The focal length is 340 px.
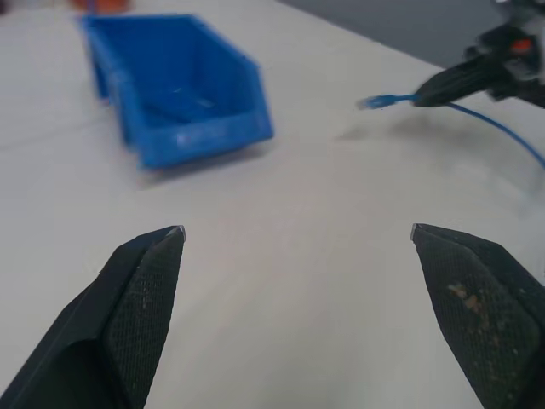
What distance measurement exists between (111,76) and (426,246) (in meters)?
0.279

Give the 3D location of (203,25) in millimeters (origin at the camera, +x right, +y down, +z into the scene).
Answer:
(-76, -198, 370)

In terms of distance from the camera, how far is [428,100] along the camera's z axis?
0.362 meters

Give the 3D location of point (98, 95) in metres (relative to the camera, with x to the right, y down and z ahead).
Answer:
(-0.185, -0.117, 0.357)

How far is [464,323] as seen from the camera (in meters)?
0.076

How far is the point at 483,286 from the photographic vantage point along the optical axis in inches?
2.75

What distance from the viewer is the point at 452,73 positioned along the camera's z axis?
0.348m

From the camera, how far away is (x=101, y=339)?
5.7 centimetres

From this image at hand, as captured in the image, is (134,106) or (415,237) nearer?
(415,237)

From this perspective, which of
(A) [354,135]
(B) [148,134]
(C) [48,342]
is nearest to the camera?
(C) [48,342]

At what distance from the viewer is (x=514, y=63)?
1.034 ft

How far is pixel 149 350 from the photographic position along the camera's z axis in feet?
0.239

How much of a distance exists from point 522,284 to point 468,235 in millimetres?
20

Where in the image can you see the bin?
(175, 94)

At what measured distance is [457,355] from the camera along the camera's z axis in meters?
0.078

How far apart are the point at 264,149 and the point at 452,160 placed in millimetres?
225

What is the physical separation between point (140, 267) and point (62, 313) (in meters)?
0.016

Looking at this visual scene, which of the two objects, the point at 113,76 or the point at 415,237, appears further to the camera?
the point at 113,76
